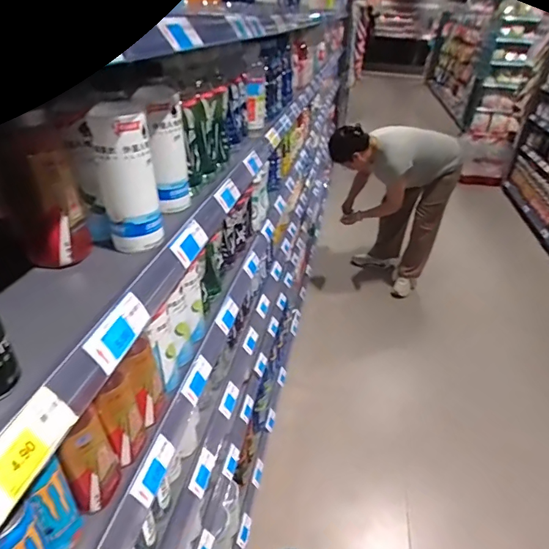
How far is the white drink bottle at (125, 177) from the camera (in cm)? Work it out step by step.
Edge pixels: (113, 101), (141, 251)
Actual span ≈ 19.1 cm
Span in pixels = √((141 − 113)² + (251 − 101)²) = 153 px
Focal length ≈ 440 px
Depth = focal length × actual span / span in pixels = 440 × 19.1 / 153 = 54.9 cm
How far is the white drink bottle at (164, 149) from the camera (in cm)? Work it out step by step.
Edge pixels: (152, 85), (185, 209)
Actual span ≈ 19.8 cm
Span in pixels = √((185 − 152)² + (209 − 85)²) = 128 px
Depth = focal length × actual span / span in pixels = 440 × 19.8 / 128 = 68.1 cm
